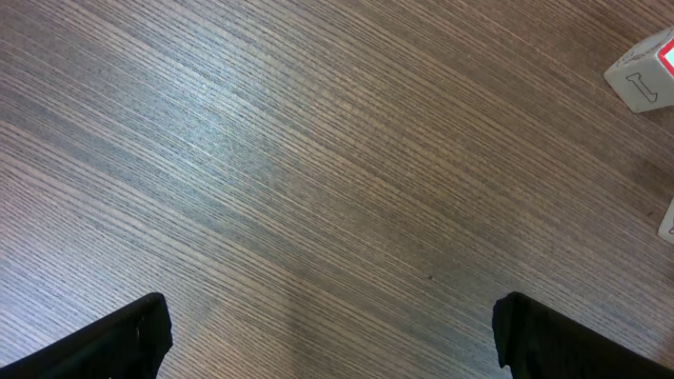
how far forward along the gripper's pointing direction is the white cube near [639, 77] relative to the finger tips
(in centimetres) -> Roughly 11.4 cm ahead of the tips.
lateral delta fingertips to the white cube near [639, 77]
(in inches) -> 6.2 in right to line up with the white cube near [639, 77].
